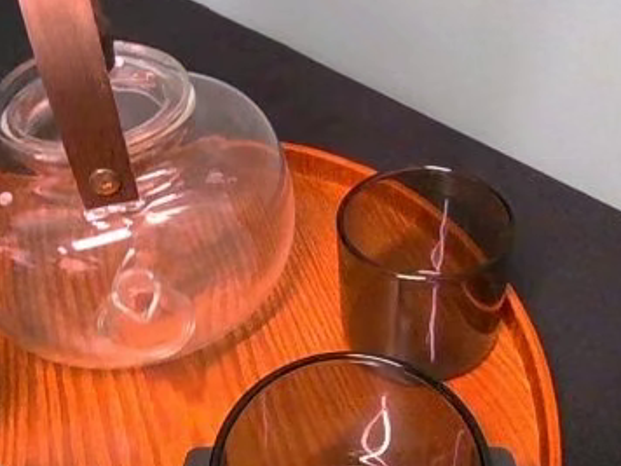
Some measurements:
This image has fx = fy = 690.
pixel (157, 234)/pixel (274, 35) farther from lens:
pixel (274, 35)
far object pixel (16, 20) vs pixel (341, 140):
pixel (16, 20)
closer to camera (pixel (297, 424) vs pixel (529, 246)):
pixel (297, 424)
pixel (435, 430) observed depth (inches):
7.1
distance between pixel (529, 246) and pixel (16, 20) (inches):
18.7
